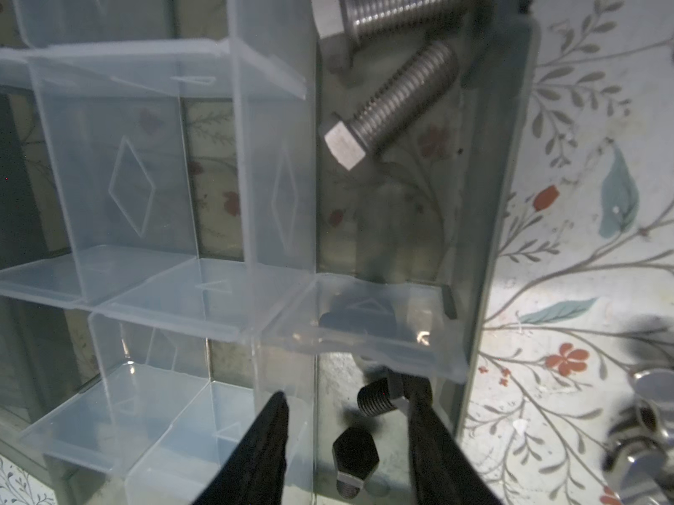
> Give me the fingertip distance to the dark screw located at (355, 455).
About 6.9 centimetres
